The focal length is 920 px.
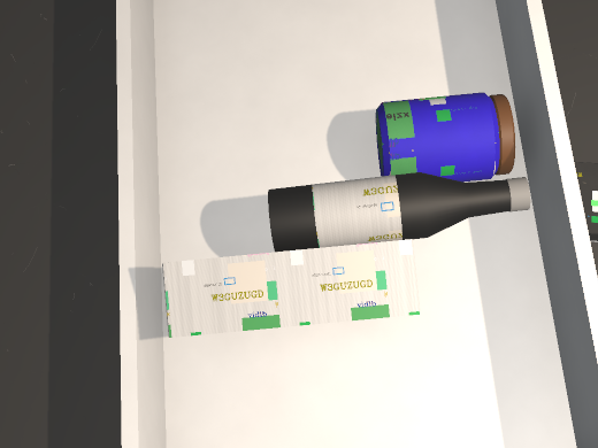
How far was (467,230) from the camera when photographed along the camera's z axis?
2.961 ft

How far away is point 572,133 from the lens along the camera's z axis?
93.5cm

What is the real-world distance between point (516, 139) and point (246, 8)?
0.33 meters

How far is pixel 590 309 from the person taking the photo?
0.75 m

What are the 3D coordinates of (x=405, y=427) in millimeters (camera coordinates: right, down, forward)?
(98, 188, 839)

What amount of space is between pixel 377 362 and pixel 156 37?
42.8cm

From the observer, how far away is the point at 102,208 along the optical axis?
0.94m

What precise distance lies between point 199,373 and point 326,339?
0.12m

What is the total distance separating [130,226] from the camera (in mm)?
798

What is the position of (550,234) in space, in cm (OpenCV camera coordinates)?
(23.3, 1.0, 84.8)

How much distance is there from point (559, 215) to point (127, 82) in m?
0.41

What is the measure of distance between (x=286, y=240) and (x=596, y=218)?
0.30 m

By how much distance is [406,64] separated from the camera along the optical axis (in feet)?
3.19

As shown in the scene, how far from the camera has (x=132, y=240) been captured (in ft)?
2.60

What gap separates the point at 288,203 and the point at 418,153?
13.7cm

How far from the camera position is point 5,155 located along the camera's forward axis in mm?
964

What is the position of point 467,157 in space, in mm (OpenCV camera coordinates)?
(157, -62, 855)

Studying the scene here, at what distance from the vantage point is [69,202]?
94.1 centimetres
